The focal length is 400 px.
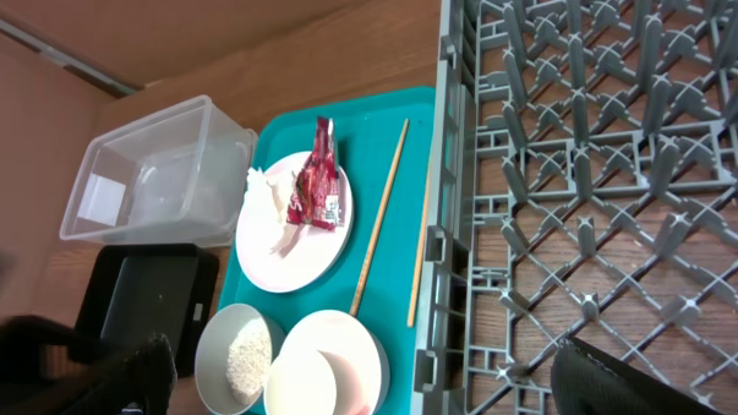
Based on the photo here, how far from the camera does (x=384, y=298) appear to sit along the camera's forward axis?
0.425m

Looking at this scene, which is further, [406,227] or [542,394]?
[406,227]

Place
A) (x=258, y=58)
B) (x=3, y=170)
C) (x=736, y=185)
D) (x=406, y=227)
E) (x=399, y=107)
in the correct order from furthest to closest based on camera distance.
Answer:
(x=3, y=170) → (x=258, y=58) → (x=399, y=107) → (x=406, y=227) → (x=736, y=185)

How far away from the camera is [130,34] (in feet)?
2.457

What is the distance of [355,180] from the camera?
49.8 cm

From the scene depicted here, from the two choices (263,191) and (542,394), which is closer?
(542,394)

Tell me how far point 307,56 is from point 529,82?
1.168ft

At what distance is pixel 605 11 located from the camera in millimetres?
387

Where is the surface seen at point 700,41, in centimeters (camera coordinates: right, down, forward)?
(29.1, -14.6, 35.3)

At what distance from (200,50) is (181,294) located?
47.3 centimetres

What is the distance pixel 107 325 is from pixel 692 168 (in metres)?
0.811

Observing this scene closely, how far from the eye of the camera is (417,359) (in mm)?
290

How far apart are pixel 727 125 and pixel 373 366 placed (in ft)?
1.148

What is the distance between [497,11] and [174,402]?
25.20 inches

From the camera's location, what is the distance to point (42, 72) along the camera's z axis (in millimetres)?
880

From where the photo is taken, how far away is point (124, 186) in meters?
0.718

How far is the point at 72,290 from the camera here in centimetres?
74.9

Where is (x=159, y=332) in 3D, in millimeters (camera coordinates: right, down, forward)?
(-312, 186, 580)

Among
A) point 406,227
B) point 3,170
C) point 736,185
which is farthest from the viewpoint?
point 3,170

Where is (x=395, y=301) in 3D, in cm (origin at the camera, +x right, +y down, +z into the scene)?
(2.8, 9.9, 41.7)

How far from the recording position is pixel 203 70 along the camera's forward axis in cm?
78.4

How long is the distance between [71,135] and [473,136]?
961 millimetres

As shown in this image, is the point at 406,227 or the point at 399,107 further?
the point at 399,107
